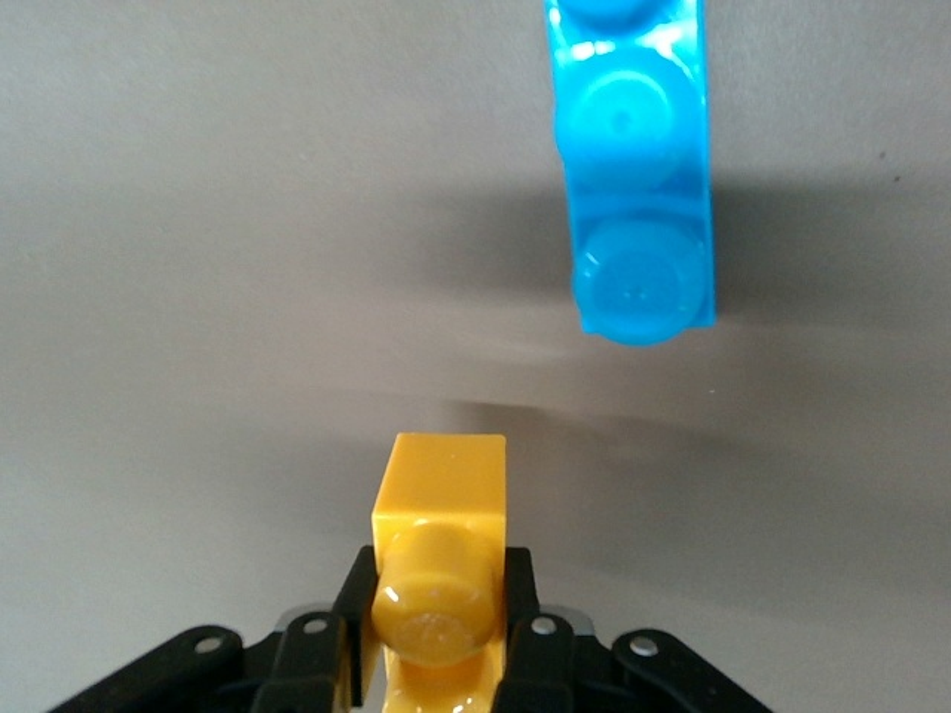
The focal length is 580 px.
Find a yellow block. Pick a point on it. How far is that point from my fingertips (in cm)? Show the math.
Where the fingertips would meet: at (443, 580), depth ~ 16.4 cm
Yellow block: at (440, 501), depth ~ 13.7 cm
Ahead = object depth - fingertip depth = 13.7 - 16.4 = -2.7 cm
Right of the fingertips ~ 0.1 cm
Down from the fingertips ~ -2.9 cm
Distance = sqrt(ahead**2 + right**2 + down**2) = sqrt((-2.7)**2 + 0.1**2 + (-2.9)**2) = 4.0 cm
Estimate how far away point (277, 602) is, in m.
0.276
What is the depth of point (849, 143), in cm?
14.1
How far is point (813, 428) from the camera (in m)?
0.170
